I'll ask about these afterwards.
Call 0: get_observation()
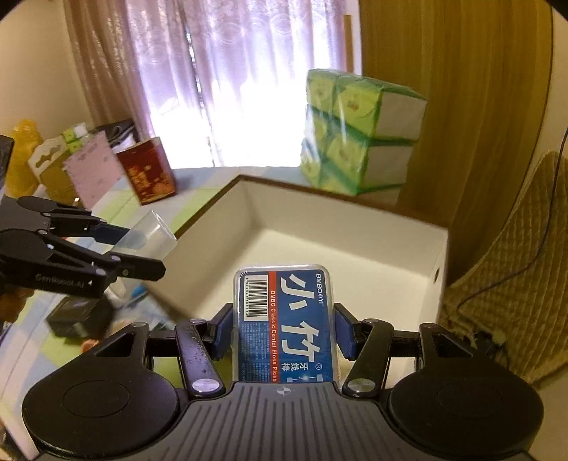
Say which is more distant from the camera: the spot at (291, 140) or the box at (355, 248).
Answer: spot at (291, 140)
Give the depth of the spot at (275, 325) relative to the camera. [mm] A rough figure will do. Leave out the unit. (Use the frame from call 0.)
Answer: 120
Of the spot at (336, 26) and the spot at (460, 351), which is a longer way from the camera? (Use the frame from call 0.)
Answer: spot at (336, 26)
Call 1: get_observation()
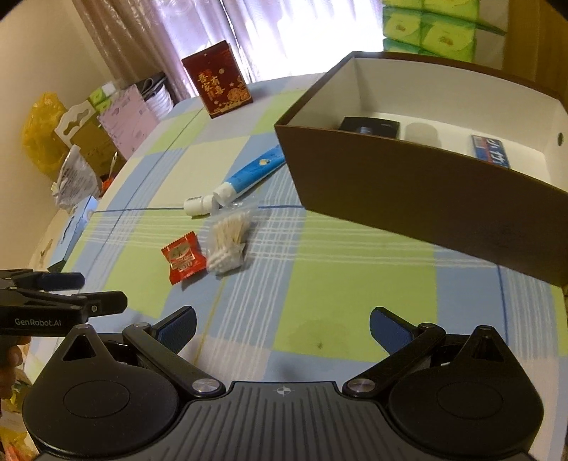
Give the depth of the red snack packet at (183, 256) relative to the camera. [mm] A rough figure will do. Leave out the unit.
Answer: 297
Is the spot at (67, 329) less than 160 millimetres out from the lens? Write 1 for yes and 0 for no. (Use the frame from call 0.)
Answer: 0
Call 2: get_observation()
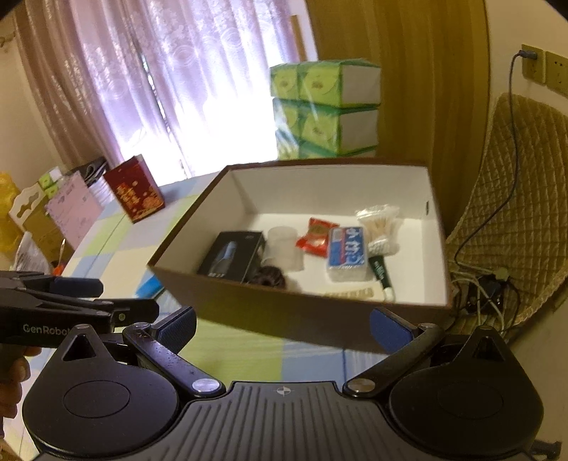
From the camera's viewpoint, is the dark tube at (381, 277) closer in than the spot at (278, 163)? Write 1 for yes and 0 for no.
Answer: 1
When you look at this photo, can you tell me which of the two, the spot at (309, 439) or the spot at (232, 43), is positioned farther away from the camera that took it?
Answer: spot at (232, 43)
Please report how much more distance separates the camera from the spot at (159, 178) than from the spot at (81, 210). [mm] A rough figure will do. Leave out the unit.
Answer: 415
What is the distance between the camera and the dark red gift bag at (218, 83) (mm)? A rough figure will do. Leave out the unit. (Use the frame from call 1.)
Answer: 470
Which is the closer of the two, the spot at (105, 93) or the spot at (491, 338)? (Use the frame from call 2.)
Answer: spot at (491, 338)
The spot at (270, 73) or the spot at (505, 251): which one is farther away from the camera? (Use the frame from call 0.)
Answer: spot at (270, 73)
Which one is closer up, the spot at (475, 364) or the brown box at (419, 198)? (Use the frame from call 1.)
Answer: spot at (475, 364)
